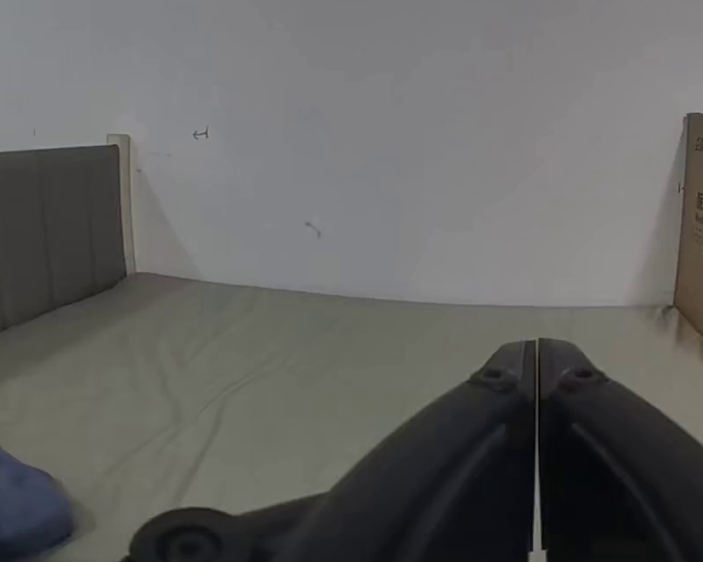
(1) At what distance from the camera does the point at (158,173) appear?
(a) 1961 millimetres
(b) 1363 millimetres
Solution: b
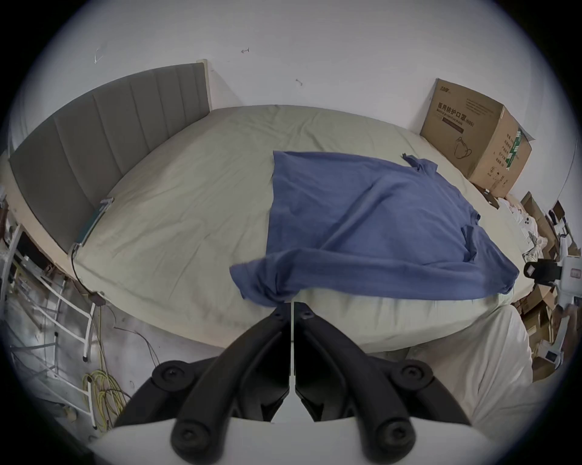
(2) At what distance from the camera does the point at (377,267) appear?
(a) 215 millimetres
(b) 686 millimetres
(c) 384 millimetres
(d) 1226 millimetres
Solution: a
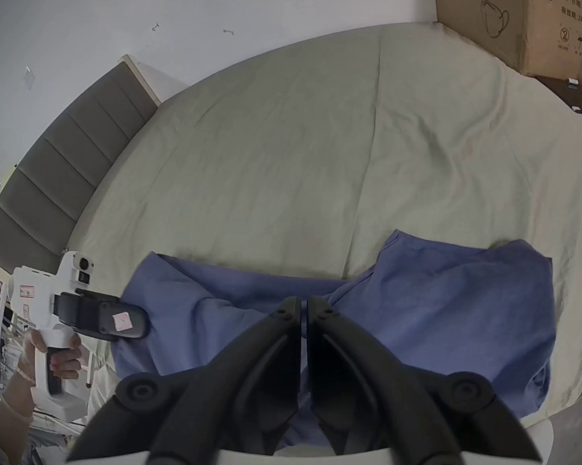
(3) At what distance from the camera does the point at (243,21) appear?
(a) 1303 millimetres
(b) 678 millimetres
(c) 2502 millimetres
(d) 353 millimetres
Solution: b
